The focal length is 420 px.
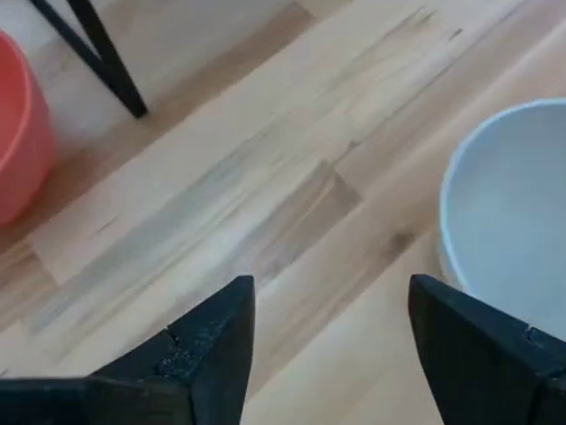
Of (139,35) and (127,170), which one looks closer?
(127,170)

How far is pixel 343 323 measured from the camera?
26.2 centimetres

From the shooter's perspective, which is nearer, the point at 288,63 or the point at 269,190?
the point at 269,190

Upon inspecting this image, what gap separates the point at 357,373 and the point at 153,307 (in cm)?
13.3

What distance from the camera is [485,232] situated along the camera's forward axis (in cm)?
26.9

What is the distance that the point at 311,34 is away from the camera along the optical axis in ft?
1.133

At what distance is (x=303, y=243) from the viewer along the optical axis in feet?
0.922

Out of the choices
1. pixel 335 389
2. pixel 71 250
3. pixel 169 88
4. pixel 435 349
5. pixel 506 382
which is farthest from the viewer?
pixel 169 88

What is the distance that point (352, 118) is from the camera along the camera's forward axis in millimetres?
316

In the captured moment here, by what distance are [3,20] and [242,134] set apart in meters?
0.231

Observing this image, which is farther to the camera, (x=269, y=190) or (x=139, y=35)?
(x=139, y=35)

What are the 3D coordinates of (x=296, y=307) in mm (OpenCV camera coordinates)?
(8, 60, 266)

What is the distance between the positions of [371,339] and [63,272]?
0.202 meters

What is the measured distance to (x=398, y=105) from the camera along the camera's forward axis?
1.048 ft

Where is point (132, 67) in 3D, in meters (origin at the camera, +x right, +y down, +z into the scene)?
(-0.118, -0.114, 0.336)

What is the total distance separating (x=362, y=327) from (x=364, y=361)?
20 mm

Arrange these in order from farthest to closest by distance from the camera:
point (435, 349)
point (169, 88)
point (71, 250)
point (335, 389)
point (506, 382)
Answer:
point (169, 88) → point (71, 250) → point (335, 389) → point (435, 349) → point (506, 382)

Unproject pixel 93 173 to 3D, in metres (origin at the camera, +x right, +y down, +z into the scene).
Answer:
(-0.134, -0.028, 0.303)

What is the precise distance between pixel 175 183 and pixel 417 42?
0.222 m

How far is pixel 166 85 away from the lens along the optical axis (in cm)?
33.0

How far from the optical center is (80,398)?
35mm

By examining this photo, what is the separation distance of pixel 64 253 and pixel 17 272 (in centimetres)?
3.2

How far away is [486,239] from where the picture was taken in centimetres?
26.9
